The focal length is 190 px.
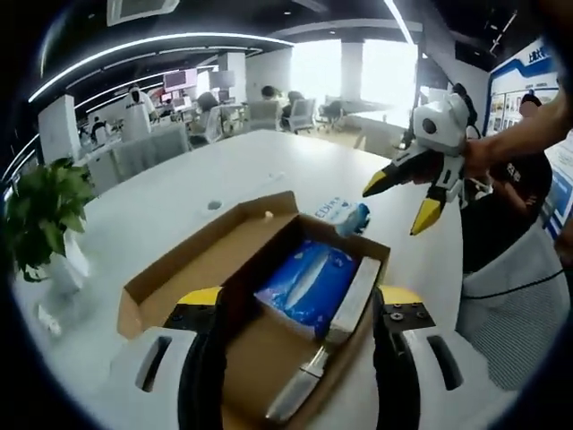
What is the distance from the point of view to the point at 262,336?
0.212 meters

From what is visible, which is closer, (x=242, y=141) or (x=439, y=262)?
(x=439, y=262)

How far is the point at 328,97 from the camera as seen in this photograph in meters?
4.074

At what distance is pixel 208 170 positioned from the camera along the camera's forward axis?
0.650 metres

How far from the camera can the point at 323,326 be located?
0.640 ft

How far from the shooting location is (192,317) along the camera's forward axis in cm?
6.5

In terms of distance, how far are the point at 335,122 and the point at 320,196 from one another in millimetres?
4218

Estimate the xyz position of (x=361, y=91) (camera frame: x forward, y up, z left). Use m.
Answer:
(3.886, 2.906, -1.679)

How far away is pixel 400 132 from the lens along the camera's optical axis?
69.34 inches

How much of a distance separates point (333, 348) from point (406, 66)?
16.932ft

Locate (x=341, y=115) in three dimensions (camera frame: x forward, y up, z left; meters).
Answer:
(3.980, 2.181, -1.113)

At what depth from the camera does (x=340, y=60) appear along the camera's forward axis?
3.698 m

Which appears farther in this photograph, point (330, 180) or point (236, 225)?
point (330, 180)

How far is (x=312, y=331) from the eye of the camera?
0.630ft

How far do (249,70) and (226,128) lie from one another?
11.389 ft

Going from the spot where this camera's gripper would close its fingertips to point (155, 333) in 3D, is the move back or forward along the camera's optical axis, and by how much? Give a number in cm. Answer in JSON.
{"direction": "back", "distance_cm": 7.6}

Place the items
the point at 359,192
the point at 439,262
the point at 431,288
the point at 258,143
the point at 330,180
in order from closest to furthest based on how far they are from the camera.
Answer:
the point at 431,288, the point at 439,262, the point at 359,192, the point at 330,180, the point at 258,143

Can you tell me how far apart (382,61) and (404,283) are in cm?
508.1

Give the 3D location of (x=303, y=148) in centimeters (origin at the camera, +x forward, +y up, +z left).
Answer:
(83.7, 27.3, -4.1)

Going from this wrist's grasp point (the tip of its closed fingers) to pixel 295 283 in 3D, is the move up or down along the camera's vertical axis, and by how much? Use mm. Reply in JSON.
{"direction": "down", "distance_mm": 44}

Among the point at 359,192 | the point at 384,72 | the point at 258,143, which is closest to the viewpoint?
the point at 359,192

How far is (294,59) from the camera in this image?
428.9cm

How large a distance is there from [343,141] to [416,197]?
326.1 cm

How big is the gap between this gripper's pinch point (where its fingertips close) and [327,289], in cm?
11.9

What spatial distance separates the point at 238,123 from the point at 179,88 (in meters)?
1.629

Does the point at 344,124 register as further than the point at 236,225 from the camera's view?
Yes

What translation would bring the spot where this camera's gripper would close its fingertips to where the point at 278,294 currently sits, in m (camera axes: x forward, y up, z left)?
(0.093, -0.055, 0.016)
